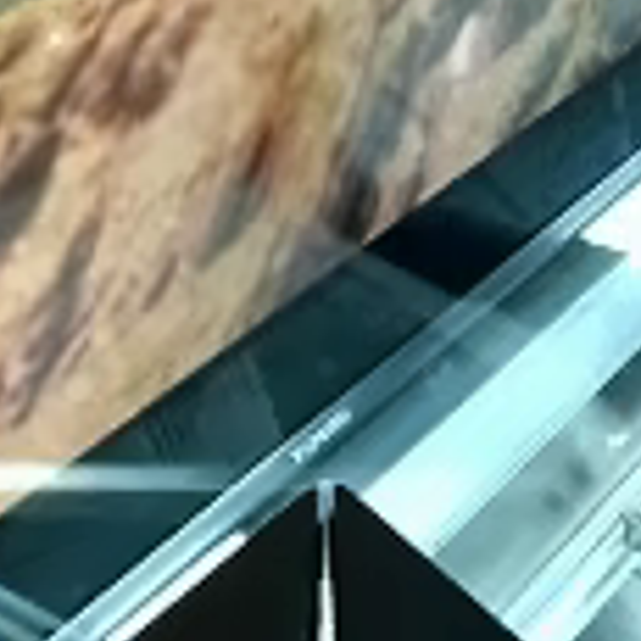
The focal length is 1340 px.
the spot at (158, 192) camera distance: 0.405 metres
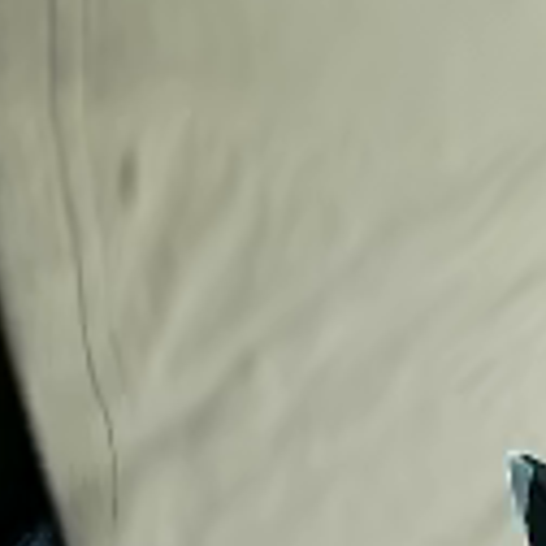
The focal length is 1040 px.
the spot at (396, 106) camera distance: 0.257 metres
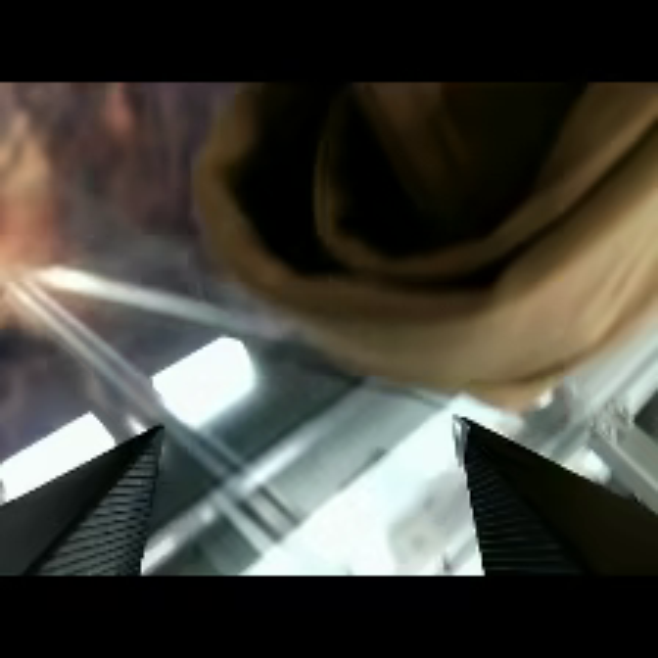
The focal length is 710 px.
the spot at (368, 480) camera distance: 0.335 metres
